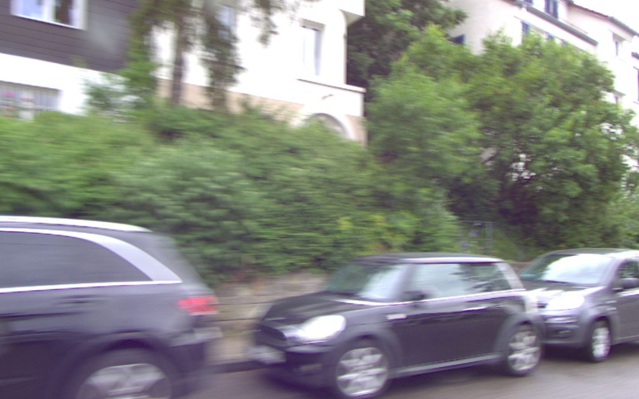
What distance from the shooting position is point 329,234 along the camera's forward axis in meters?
9.72

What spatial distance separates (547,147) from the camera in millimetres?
14092

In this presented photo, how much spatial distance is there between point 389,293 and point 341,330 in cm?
85

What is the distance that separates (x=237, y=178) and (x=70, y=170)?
7.87ft

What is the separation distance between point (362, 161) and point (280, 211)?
2835 millimetres

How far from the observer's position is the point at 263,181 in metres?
9.68

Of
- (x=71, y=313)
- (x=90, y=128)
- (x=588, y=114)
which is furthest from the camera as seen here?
(x=588, y=114)

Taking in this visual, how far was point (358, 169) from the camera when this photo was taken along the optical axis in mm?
11011

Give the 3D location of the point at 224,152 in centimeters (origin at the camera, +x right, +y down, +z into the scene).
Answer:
(-150, -71, 853)

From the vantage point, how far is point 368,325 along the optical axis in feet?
17.7

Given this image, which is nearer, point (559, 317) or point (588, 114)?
point (559, 317)

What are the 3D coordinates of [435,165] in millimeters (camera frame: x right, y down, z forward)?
(2124, -580, 10488)

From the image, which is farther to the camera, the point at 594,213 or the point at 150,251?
the point at 594,213

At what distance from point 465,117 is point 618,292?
4803mm

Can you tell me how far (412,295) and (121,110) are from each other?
23.4 ft

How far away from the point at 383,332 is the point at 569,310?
355cm

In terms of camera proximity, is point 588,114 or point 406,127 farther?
point 588,114

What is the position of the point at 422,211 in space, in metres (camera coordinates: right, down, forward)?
(2.06, 0.25, 11.32)

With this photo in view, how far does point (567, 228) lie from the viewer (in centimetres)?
1497

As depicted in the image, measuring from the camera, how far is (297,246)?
9.44 metres

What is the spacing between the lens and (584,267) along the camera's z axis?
32.2 ft

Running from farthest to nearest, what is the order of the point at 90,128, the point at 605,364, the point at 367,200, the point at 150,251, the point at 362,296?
the point at 367,200, the point at 90,128, the point at 605,364, the point at 362,296, the point at 150,251

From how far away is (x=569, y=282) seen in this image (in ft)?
27.0
